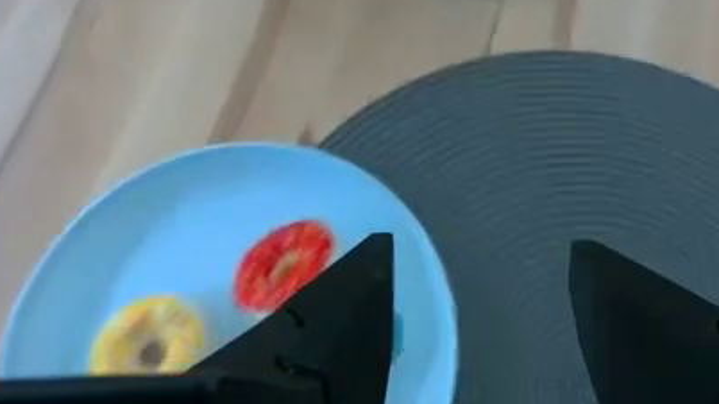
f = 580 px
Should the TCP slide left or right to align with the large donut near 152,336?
Left
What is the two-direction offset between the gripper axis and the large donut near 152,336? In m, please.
Left: 0.128m, then down: 0.093m
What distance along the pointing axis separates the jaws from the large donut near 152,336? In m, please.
~0.100m
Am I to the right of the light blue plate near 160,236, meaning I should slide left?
Yes
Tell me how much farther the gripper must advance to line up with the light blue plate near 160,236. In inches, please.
~5.6in
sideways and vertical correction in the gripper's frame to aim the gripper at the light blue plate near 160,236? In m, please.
Left: 0.139m, then down: 0.069m
